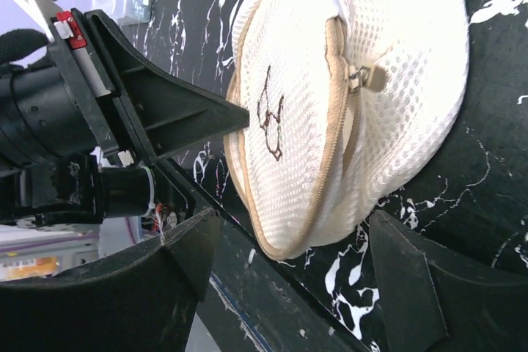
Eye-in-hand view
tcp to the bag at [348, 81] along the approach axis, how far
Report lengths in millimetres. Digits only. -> 36
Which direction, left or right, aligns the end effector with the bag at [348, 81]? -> right
